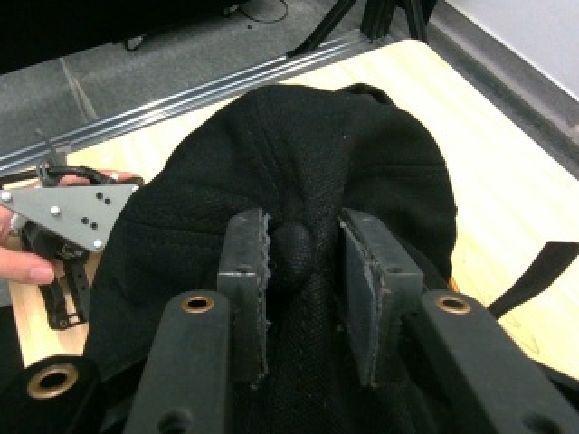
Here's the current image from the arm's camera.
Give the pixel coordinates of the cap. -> (292, 143)
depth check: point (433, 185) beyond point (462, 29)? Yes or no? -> No
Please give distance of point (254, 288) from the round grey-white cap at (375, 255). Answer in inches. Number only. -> Can't see any round grey-white cap
